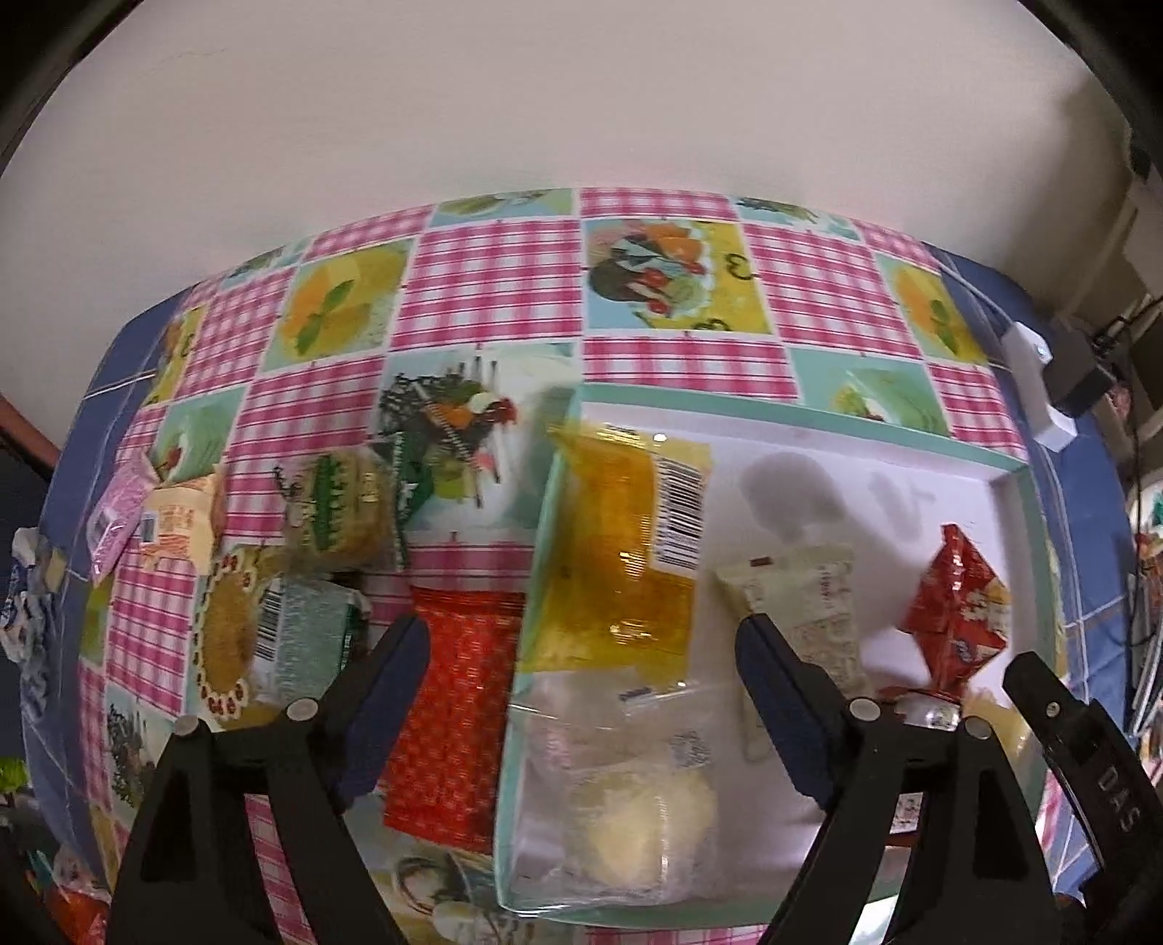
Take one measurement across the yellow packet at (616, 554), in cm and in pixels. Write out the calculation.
True size ≈ 5.7 cm
Edges: (553, 547), (698, 564)
Size in pixels = √((698 - 553)² + (564 - 547)²) = 146 px
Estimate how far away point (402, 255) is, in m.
0.291
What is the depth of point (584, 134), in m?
0.267
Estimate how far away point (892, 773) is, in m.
0.051
